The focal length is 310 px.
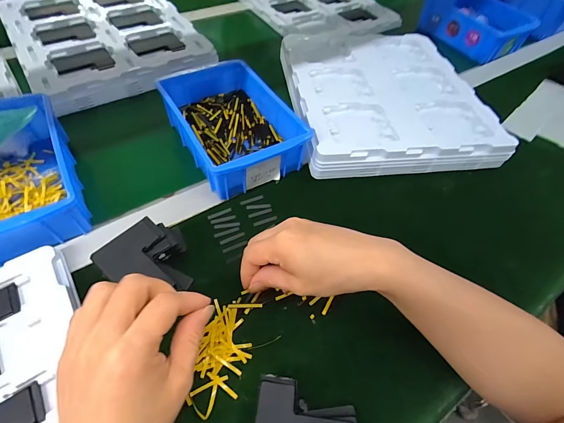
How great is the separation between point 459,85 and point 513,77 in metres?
0.25

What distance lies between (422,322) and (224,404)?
18.2cm

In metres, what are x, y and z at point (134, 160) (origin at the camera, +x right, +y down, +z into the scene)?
(-0.247, -0.085, 0.519)

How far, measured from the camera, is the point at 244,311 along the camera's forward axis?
30.7cm

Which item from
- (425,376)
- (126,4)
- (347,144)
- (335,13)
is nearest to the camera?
(425,376)

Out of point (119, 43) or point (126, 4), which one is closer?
point (119, 43)

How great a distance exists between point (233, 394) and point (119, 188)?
15.26 inches

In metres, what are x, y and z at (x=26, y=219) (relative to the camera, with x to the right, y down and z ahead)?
(-0.234, 0.007, 0.285)

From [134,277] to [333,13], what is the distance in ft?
2.47

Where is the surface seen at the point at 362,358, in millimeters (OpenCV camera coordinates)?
(74, 134, 284)

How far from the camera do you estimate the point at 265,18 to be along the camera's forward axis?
69.3 cm

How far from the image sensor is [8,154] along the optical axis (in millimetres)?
391

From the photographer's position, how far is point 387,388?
10.72 inches

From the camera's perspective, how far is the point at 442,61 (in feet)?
1.91

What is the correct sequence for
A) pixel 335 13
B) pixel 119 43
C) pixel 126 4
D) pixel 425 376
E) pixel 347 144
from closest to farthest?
pixel 425 376 → pixel 347 144 → pixel 119 43 → pixel 126 4 → pixel 335 13

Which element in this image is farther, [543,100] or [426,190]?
[543,100]

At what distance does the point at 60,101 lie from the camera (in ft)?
1.47

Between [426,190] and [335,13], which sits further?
[335,13]

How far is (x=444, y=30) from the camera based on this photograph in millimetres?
703

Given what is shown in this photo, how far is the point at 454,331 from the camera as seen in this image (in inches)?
10.12

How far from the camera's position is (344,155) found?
1.299 ft

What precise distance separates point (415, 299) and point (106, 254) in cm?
26.6

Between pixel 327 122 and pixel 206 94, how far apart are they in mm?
194
